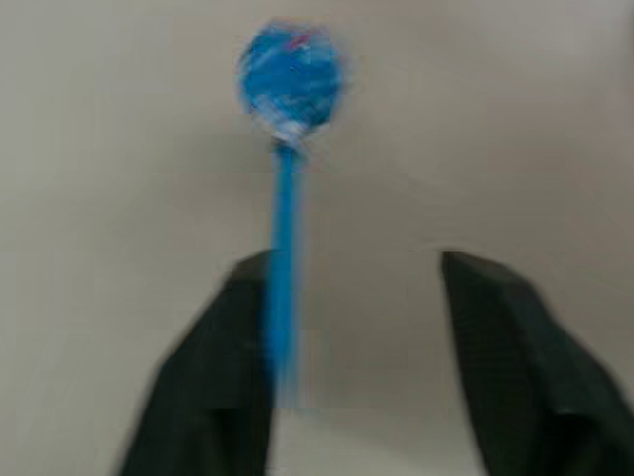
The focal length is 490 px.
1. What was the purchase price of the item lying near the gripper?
The price of the item cannot be determined from this photo.
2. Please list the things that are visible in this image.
A blue wrapped lollipop, two dark gripper fingers, and a plain light-coloured surface.
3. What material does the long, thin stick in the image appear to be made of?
Apparently plastic.
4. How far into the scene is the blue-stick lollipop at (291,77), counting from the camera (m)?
0.106 m
